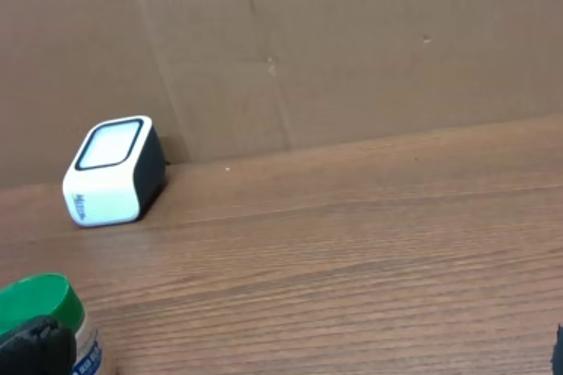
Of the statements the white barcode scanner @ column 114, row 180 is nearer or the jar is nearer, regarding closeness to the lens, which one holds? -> the jar is nearer
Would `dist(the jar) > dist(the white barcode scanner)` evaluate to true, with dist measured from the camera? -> no
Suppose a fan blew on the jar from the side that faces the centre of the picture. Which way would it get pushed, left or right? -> left
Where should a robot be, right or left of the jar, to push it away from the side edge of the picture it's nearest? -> left
